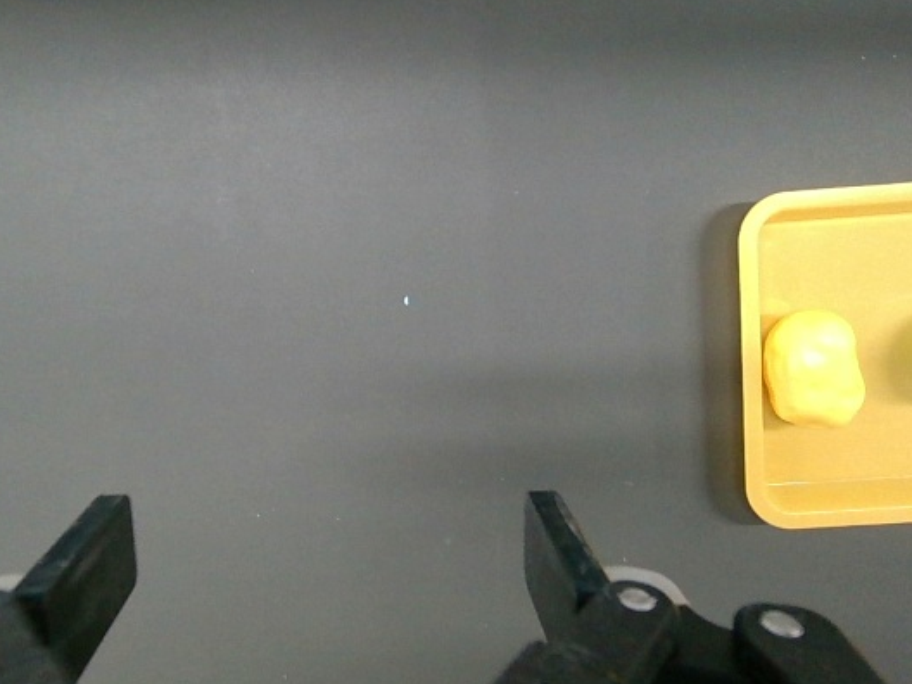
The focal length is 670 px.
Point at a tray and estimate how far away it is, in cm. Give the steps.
Pixel: (838, 249)
Endpoints: (829, 189), (829, 525)
Size in pixels = 525 - 189 = 336 px
Actual size ≈ 26.5 cm
Depth = focal length · actual size / size in pixels = 670 · 26.5 / 336 = 52.8 cm
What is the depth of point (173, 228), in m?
0.55
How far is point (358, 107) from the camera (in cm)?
53.5
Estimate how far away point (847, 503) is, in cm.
52.9
